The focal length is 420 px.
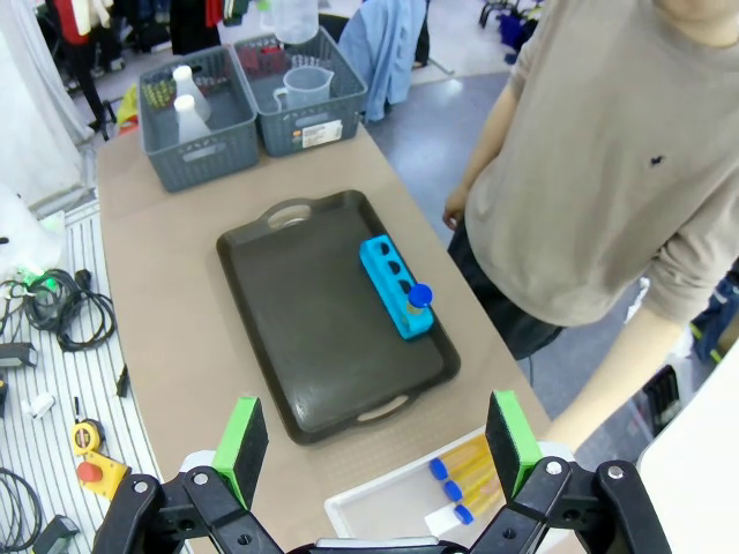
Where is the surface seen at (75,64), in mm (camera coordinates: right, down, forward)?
(-1476, -1107, 1516)

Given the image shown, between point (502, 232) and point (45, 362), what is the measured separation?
3.183ft

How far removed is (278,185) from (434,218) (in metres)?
1.23

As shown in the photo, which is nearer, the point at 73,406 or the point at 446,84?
the point at 73,406

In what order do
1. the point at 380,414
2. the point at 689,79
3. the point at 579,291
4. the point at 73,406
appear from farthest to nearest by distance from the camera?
the point at 73,406 → the point at 579,291 → the point at 380,414 → the point at 689,79

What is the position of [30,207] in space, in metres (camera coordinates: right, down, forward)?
(-1.785, -0.409, 1.663)

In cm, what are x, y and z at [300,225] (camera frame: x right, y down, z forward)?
(-12.6, -10.8, 75.3)

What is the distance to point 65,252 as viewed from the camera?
0.83 metres

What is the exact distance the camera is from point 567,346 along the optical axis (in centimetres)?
165.5

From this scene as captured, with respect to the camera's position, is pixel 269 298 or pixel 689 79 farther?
pixel 269 298

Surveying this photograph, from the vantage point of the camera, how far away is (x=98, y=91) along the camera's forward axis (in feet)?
7.05

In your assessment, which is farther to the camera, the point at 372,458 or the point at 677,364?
the point at 677,364

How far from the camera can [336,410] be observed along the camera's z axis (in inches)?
24.07

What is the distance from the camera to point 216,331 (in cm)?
65.2

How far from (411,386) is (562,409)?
1195 mm

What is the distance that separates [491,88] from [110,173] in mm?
2409

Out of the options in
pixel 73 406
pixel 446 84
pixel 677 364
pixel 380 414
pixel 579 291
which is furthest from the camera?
pixel 446 84

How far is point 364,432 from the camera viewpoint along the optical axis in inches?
23.61

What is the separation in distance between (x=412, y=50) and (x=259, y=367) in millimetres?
1758

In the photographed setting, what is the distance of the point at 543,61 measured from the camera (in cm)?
48.4

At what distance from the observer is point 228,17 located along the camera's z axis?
1420mm

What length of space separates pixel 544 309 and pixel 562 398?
1060 millimetres

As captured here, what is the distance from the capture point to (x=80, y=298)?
2.537 feet
